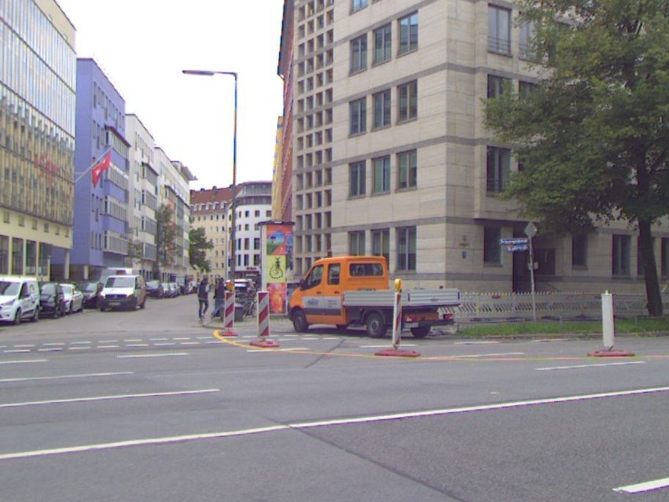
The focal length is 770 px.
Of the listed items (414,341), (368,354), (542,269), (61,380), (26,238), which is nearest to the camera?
(61,380)

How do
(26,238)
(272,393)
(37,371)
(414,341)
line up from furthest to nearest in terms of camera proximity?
1. (26,238)
2. (414,341)
3. (37,371)
4. (272,393)

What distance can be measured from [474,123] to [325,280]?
44.3 ft

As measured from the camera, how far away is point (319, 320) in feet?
85.6

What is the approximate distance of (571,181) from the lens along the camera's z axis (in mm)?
26240

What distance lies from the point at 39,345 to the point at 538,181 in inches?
693

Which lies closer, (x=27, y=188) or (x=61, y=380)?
(x=61, y=380)

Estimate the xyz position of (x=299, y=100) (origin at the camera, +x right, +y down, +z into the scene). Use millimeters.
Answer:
(-2054, -8137, 43585)

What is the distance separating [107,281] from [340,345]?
2678 centimetres

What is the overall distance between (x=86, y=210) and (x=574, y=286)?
38630mm

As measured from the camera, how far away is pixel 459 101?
111ft

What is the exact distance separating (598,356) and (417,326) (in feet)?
30.2

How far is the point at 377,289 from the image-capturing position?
21.9 metres

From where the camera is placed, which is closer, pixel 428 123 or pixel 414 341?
pixel 414 341

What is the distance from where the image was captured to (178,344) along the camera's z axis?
16199 mm

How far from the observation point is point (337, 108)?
39885 mm

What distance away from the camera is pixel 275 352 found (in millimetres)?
14432

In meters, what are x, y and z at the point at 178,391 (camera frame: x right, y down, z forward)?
(-1.85, 1.59, 8.98)

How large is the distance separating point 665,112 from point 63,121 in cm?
3812

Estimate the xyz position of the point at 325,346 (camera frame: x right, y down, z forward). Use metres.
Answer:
(-0.21, 1.94, 16.26)

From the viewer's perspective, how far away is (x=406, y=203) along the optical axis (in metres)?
35.1

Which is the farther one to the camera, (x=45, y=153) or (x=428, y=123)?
(x=45, y=153)

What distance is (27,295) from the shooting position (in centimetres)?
3035
